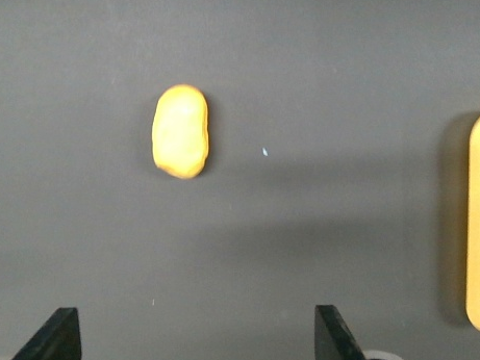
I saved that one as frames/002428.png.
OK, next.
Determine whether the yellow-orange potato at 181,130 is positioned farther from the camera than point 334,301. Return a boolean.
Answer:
False
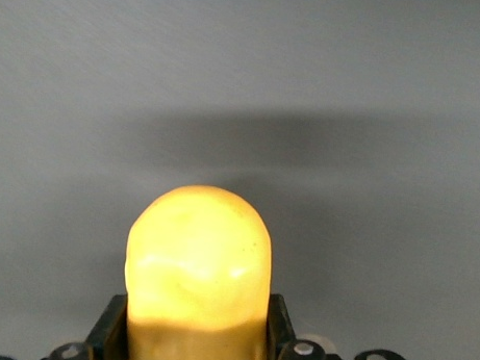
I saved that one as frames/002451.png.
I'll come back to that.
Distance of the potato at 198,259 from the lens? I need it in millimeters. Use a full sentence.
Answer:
The camera sees the potato at 198,259 at a depth of 134 mm.
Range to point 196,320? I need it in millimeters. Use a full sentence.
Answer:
The range from the camera to point 196,320 is 135 mm.
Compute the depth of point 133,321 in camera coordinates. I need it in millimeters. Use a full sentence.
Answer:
From the viewpoint of this photo, point 133,321 is 140 mm away.
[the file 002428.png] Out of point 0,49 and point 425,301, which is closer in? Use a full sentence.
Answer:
Comparing point 0,49 and point 425,301, the smaller distance from the camera belongs to point 0,49.
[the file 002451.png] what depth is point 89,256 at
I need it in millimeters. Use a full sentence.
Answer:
The distance between the lens and point 89,256 is 221 mm.
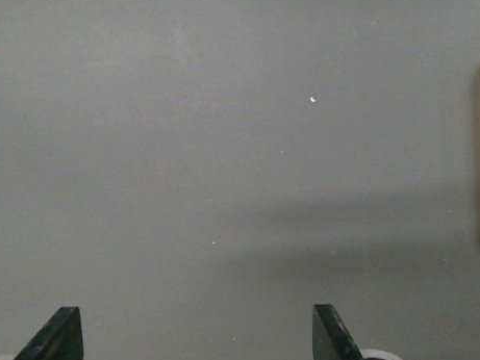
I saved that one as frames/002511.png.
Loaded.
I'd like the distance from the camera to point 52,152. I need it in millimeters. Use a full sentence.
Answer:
The image puts point 52,152 at a depth of 525 mm.
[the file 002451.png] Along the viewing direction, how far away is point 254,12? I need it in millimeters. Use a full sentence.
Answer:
The depth at point 254,12 is 198 mm.
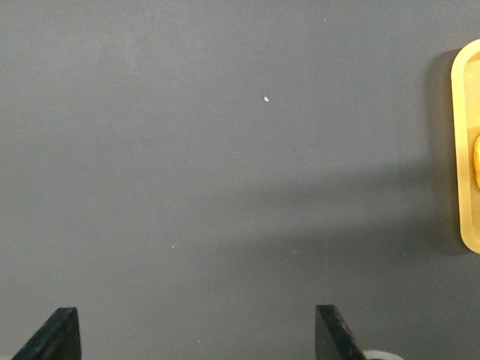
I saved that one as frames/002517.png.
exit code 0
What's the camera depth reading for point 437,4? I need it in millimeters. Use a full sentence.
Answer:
From the viewpoint of this photo, point 437,4 is 481 mm away.
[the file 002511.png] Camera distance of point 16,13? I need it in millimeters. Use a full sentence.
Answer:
From where the picture was taken, point 16,13 is about 495 mm away.
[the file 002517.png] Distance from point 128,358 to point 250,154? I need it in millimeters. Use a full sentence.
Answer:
A string stretched from point 250,154 to point 128,358 would measure 337 mm.
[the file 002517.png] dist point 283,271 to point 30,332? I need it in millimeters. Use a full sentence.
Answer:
Taking depth into account, point 283,271 and point 30,332 are 365 mm apart.
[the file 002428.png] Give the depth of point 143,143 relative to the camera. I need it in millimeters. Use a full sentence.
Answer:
The distance from the camera to point 143,143 comes out to 443 mm.
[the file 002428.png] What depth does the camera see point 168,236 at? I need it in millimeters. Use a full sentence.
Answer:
The depth of point 168,236 is 467 mm.
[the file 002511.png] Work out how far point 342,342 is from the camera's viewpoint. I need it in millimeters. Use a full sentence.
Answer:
The distance between the lens and point 342,342 is 122 mm.
